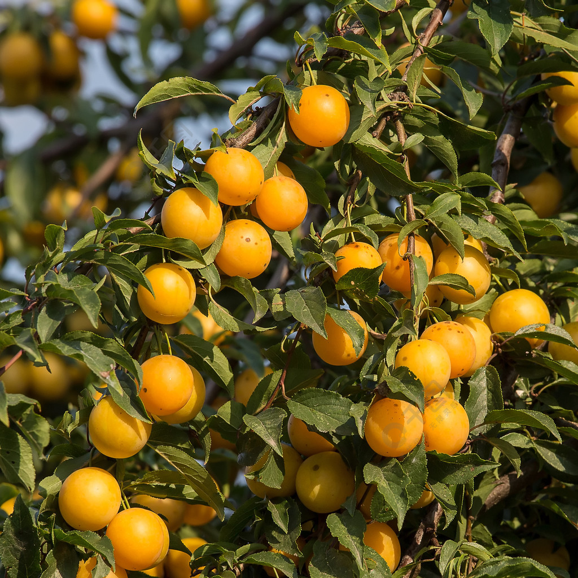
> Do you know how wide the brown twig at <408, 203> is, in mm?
About 3 millimetres
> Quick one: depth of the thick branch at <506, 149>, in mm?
About 595 millimetres
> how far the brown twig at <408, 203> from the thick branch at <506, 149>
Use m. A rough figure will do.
About 0.12 metres
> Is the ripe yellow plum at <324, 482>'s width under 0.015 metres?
No
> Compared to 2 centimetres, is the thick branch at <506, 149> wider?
No
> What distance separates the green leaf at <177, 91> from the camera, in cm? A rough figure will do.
About 49 centimetres
